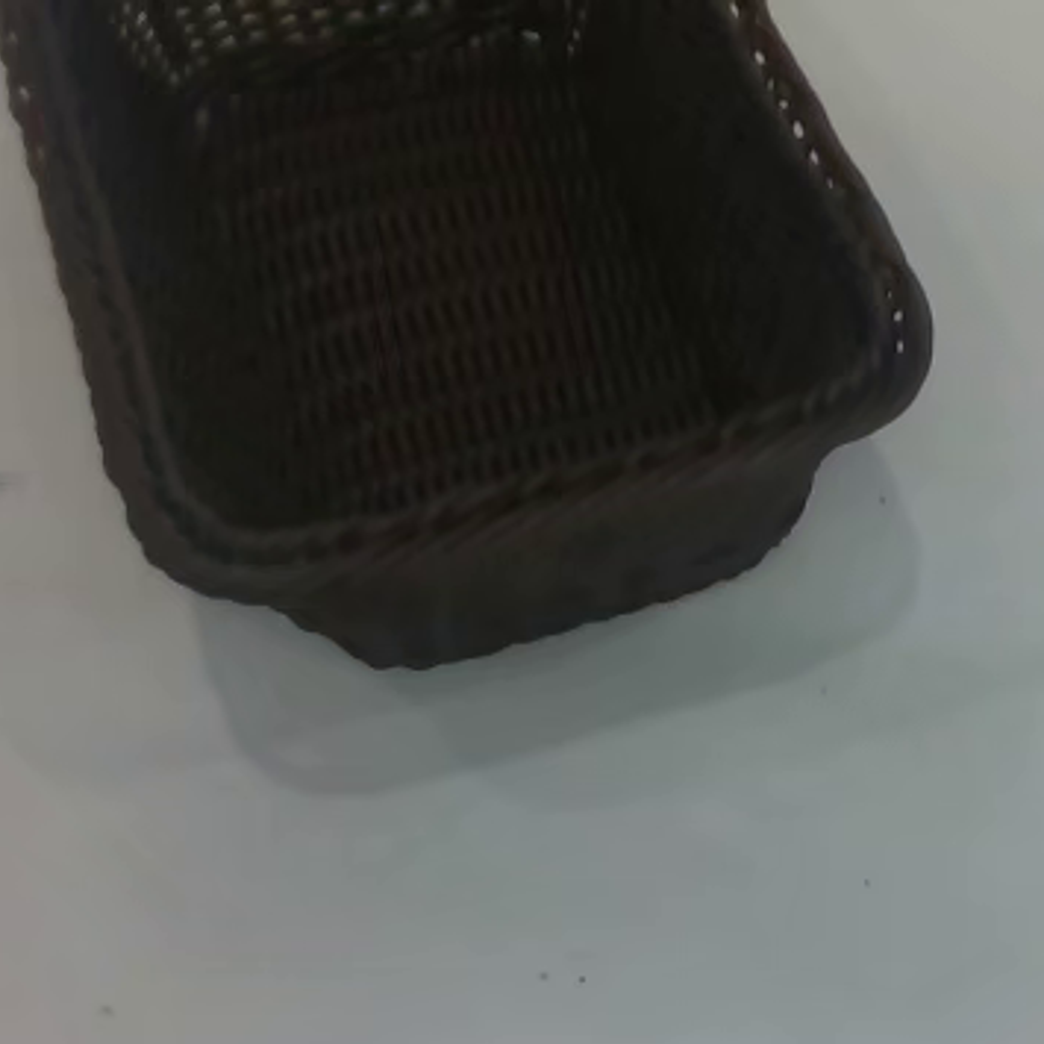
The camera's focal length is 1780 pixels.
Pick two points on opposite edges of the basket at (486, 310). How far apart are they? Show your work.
Actual span ~ 20.3 cm
Edges: (77, 333), (930, 333)
Span in the image = 930 - 77 = 853 px
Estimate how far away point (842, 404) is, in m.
0.41
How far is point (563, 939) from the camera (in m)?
0.46
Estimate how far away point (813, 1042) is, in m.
0.45
